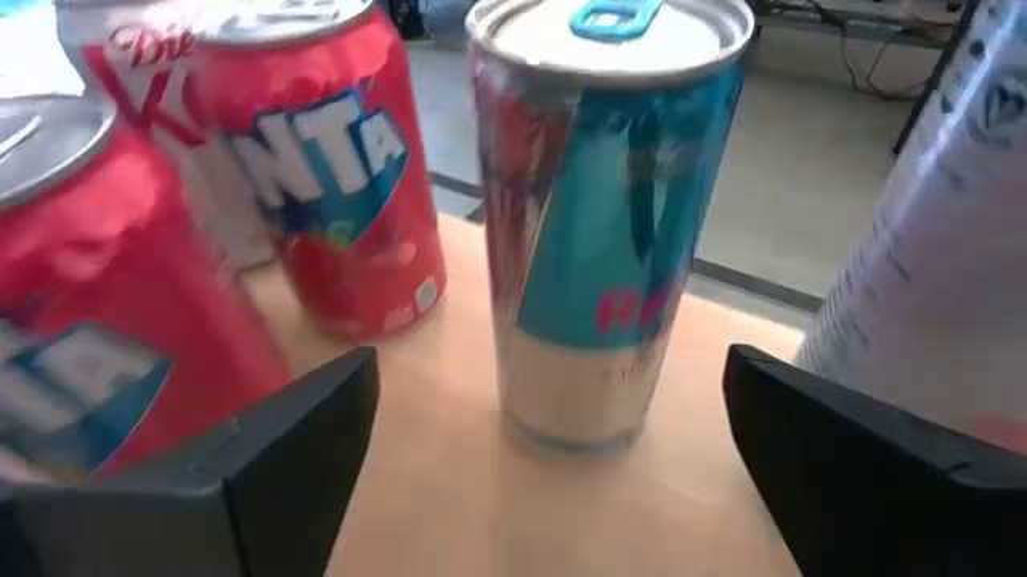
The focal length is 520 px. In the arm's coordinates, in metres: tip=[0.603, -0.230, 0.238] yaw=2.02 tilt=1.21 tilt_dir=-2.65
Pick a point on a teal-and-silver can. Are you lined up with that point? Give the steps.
Teal-and-silver can: at (602, 209)
Going straight down, the gripper lands at: (569, 525)
Gap right in the image ≈ 0.011 m
Gap up in the image ≈ 0.017 m
Image right, in the arm's axes = (cos(yaw), sin(yaw)) = (cos(2.02), sin(2.02)) = (-0.434, 0.901)
Image up, in the arm's axes = (-sin(yaw), cos(yaw)) = (-0.901, -0.434)
Move = gap right * image right + gap up * image up = 0.011 * (-0.434, 0.901) + 0.017 * (-0.901, -0.434) = (-0.020, 0.003) m
New position = tip + move = (0.603, -0.230) + (-0.020, 0.003) = (0.583, -0.227) m
Distance to move = sqrt((-0.020)^2 + 0.003^2) = 0.02022 m
Lined up (within 0.02 m)? 0.02022 >= 0.02, so no
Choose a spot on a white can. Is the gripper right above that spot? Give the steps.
White can: at (929, 274)
Going straight down, the gripper lands at: (569, 525)
Gap right in the image ≈ 0.067 m
Gap up in the image ≈ -0.001 m
Image right, in the arm's axes = (cos(yaw), sin(yaw)) = (cos(2.02), sin(2.02)) = (-0.434, 0.901)
Image up, in the arm's axes = (-sin(yaw), cos(yaw)) = (-0.901, -0.434)
Move = gap right * image right + gap up * image up = 0.067 * (-0.434, 0.901) + (-0.001) * (-0.901, -0.434) = (-0.028, 0.061) m
New position = tip + move = (0.603, -0.230) + (-0.028, 0.061) = (0.575, -0.169) m
Distance to move = sqrt((-0.028)^2 + 0.061^2) = 0.067 m
Lined up (within 0.02 m)? 0.067 >= 0.02, so no
